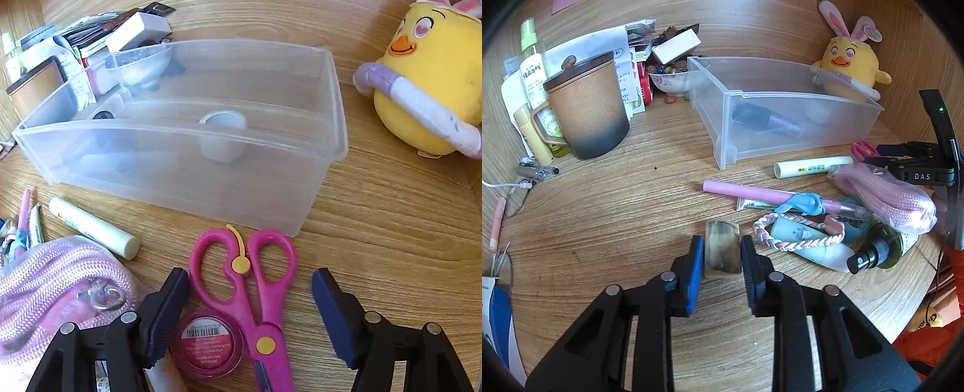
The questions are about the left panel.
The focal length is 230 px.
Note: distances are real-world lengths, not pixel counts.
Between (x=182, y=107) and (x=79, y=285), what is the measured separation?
206mm

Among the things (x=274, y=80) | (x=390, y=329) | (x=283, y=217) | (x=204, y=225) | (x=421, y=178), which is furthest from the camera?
(x=274, y=80)

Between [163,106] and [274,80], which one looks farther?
[163,106]

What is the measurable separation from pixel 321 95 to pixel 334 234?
12.3 cm

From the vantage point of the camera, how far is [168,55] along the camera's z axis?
0.671 ft

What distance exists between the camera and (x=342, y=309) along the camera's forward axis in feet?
0.236

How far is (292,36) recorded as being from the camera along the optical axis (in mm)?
248

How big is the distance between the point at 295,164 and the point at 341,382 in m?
0.112

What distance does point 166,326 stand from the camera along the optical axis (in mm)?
74

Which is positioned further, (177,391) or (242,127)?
(242,127)

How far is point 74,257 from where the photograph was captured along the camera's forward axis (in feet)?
0.330

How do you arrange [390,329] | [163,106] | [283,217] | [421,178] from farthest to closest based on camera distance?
[163,106] > [421,178] > [283,217] > [390,329]

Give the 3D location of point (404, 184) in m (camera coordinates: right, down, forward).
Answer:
(0.141, -0.013, 0.159)

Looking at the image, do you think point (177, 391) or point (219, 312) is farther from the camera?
point (219, 312)

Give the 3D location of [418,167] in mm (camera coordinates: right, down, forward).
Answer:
(176, -34, 174)

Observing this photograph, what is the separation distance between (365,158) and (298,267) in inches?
4.80

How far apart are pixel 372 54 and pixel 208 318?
0.345 m

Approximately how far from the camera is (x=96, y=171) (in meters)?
0.137

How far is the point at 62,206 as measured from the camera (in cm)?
14.2

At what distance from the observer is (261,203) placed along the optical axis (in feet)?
0.377

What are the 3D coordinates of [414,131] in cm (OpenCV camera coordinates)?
(15.0, -6.0, 14.9)

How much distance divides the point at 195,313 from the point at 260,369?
0.043 m

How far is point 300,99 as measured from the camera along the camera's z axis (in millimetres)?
211
